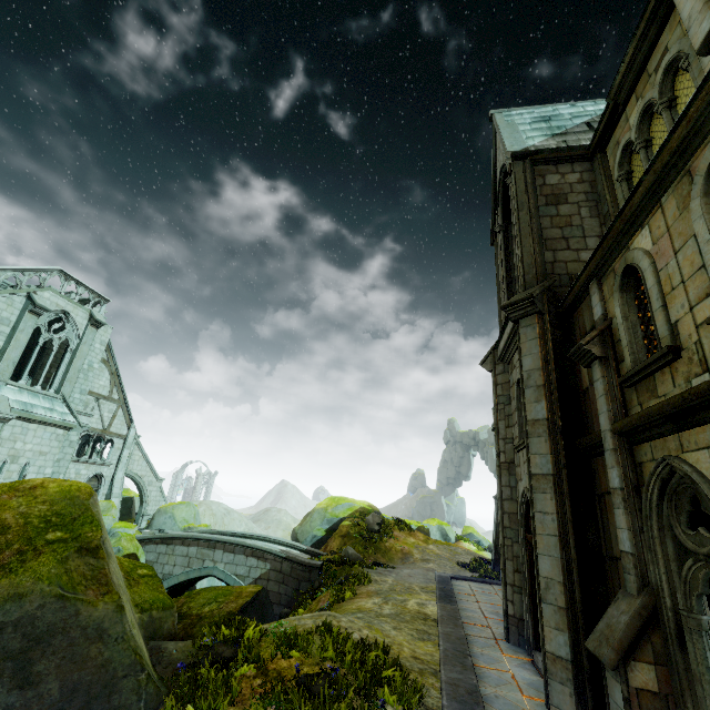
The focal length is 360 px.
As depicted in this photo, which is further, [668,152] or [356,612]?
[356,612]

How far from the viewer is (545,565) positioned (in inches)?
285

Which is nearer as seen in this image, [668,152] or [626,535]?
[668,152]

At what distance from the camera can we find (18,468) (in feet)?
55.9

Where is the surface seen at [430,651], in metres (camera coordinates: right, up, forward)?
(1.93, -7.54, 9.02)

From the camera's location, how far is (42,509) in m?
7.52

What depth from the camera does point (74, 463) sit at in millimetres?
24000

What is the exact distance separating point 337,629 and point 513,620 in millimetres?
5274

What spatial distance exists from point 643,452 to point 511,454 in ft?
18.5

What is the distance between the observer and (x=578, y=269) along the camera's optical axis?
984 cm

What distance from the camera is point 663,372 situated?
5.48 m

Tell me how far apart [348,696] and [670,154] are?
981 cm

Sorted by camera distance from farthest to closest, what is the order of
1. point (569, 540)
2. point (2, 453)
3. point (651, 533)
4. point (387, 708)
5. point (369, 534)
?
1. point (369, 534)
2. point (2, 453)
3. point (569, 540)
4. point (387, 708)
5. point (651, 533)

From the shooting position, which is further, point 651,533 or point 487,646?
point 487,646

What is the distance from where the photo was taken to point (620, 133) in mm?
9703

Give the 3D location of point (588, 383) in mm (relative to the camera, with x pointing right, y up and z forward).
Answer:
(5334, -646, 8109)

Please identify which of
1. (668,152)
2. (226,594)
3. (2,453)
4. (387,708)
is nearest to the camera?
(668,152)

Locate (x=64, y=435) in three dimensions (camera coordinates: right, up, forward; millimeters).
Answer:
(-15654, -4340, 19156)

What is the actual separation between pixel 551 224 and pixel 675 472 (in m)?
7.80

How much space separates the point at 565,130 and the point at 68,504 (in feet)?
61.4

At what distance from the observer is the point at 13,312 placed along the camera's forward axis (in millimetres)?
17594

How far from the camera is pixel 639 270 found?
6059 mm

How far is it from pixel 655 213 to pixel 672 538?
5.09 metres
